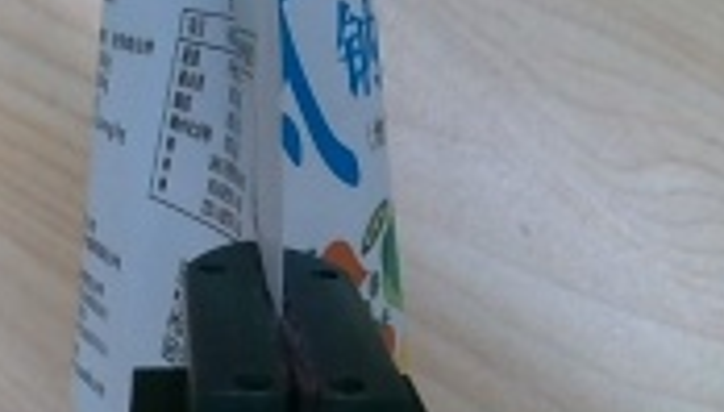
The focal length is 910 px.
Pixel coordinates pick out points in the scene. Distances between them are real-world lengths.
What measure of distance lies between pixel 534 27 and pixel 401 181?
0.166ft

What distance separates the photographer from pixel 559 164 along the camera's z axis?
23.2 cm

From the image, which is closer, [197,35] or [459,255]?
[197,35]

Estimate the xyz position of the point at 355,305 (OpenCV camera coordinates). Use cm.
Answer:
(-0.1, 1.0, 9.5)

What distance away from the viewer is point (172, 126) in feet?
0.38

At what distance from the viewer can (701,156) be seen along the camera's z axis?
0.24m

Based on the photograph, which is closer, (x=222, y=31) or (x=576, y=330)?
(x=222, y=31)

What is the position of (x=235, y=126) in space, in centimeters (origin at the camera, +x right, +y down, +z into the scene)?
(-1.5, -0.9, 10.6)

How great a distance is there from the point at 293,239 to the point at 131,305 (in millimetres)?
33

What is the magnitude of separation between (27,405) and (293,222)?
0.404ft

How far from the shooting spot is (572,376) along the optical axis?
8.76 inches

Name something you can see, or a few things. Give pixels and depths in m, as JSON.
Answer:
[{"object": "packet", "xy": [301, 60], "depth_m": 0.103}]

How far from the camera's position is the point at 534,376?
0.725 feet

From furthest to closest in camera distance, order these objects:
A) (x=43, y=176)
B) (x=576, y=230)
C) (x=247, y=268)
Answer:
(x=576, y=230) → (x=43, y=176) → (x=247, y=268)

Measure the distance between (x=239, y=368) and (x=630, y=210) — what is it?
170 mm

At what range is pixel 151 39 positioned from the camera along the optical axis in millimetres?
115

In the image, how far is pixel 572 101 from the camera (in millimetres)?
235

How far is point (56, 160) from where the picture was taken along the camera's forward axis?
0.689 feet
